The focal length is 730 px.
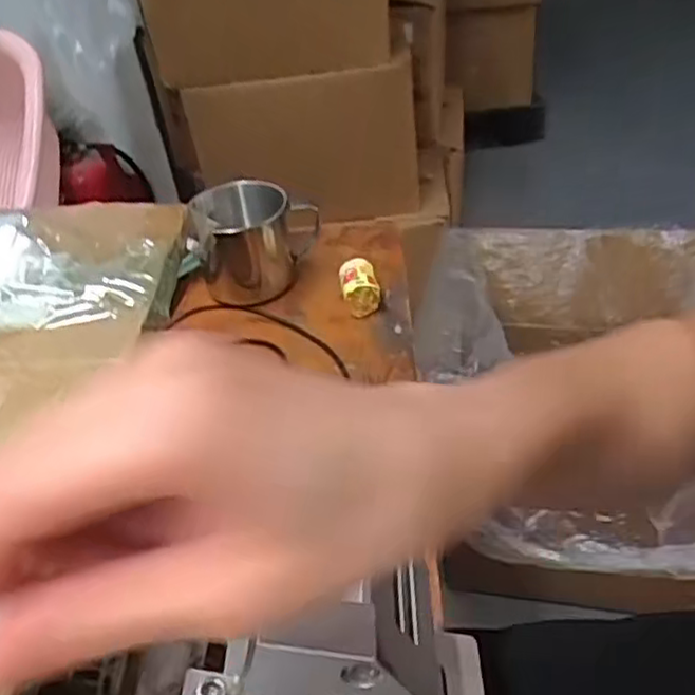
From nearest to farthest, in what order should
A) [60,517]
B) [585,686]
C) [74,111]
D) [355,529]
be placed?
1. [60,517]
2. [355,529]
3. [585,686]
4. [74,111]

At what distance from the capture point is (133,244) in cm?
33.1

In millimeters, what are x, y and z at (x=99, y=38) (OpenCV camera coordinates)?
(-417, -520, 1232)

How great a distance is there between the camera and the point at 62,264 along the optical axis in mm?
312

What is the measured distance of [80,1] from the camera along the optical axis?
45.92 inches

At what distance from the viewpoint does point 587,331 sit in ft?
3.94

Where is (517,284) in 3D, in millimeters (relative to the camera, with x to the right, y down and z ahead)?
(262, -97, 1131)

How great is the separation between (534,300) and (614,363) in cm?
89.1

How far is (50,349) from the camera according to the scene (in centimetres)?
28.2

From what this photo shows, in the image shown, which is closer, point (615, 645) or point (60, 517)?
point (60, 517)

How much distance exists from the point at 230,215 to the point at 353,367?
15.3cm

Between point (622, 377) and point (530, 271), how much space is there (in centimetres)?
87.2

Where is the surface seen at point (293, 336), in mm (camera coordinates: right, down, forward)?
(-38, -8, 513)

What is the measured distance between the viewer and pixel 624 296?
1.15 m

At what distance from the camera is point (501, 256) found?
1127 millimetres

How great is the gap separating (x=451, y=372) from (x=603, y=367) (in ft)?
2.00

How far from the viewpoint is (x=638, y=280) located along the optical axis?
3.704 feet

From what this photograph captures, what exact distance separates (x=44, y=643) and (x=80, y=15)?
4.211ft

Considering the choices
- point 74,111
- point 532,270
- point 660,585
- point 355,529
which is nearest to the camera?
point 355,529

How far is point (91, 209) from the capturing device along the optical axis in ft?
1.20

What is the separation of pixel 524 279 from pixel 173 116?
0.99m

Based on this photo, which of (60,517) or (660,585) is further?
(660,585)

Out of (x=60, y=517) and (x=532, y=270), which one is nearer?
(x=60, y=517)
